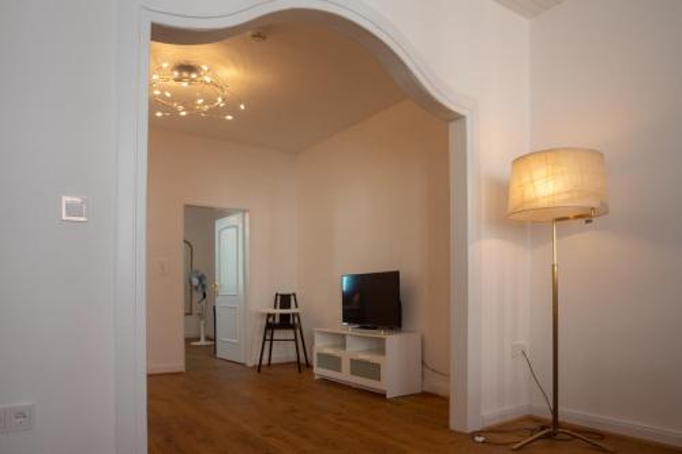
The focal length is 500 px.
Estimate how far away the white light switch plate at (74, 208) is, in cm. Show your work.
Opposite edges: (61, 208), (87, 208)
Real size ≈ 10.0 cm
Size in pixels = 87 - 61 = 26 px
Distance from the camera = focal length * real size / size in pixels = 500 * 10.0 / 26 = 192.3 cm
